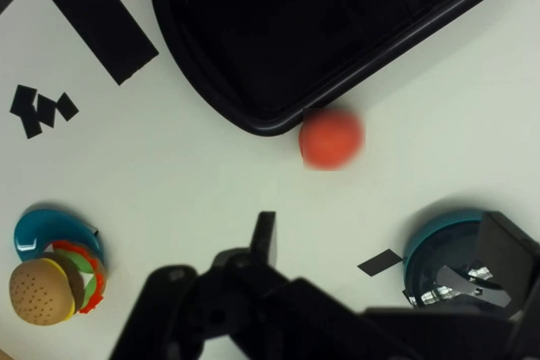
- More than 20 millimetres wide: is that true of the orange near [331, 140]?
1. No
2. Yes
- 2. Yes
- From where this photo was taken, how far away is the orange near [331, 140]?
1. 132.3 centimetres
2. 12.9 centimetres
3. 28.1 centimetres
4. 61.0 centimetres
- 3. 28.1 centimetres
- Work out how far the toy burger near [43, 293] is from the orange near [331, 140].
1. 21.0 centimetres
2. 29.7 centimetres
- 2. 29.7 centimetres
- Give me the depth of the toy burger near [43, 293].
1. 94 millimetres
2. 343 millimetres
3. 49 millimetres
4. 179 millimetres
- 2. 343 millimetres
